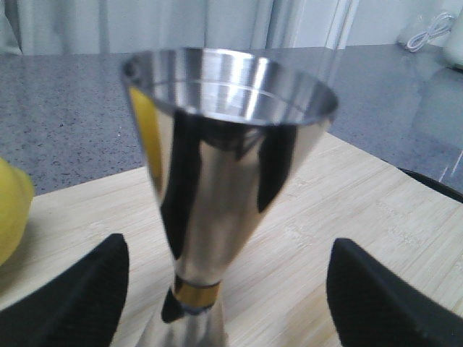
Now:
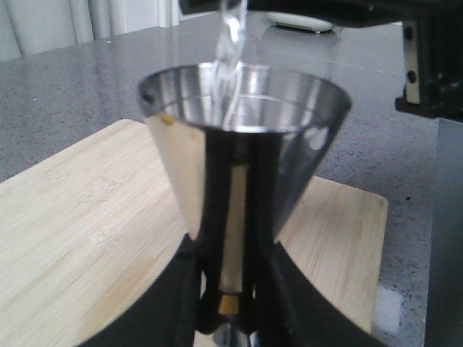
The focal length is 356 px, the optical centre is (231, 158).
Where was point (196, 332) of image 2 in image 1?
on the gripper
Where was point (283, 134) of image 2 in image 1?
moved
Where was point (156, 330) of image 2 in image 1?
on the gripper
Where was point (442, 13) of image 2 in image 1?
out of view
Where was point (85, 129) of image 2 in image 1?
hidden
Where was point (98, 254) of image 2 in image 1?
[294, 249]
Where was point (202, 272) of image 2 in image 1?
on the gripper
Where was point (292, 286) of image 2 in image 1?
on the gripper
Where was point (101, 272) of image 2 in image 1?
[300, 271]
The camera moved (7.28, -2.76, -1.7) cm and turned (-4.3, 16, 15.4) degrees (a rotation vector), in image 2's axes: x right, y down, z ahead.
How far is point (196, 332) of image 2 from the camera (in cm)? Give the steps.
Same point in image 1: it moves with the camera, so can't triangulate
Depth by eye ~ 6.6 cm
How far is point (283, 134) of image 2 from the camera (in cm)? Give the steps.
Same point in image 1: it moved, so can't triangulate
Depth by eye ~ 6.5 cm
